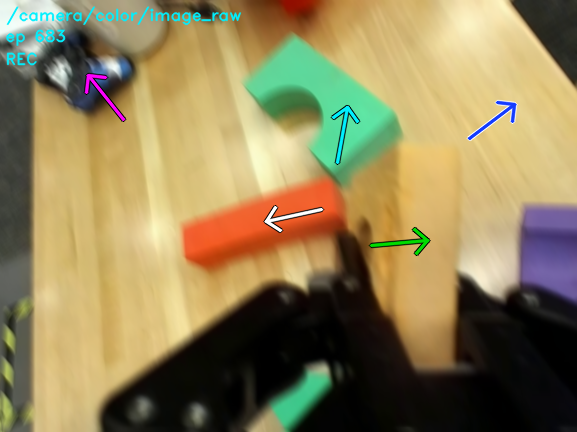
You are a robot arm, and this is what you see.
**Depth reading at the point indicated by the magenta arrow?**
As far as I can tell, the point indicated by the magenta arrow is 54.8 cm from the camera.

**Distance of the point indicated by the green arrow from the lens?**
In this image, the depth of the point indicated by the green arrow is roughly 11.4 cm.

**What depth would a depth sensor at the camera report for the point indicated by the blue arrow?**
The depth of the point indicated by the blue arrow is 37.0 cm.

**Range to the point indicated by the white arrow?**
The point indicated by the white arrow has a depth from the camera of 38.9 cm.

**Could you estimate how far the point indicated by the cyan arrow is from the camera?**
The camera is separated from the point indicated by the cyan arrow by 39.3 cm.

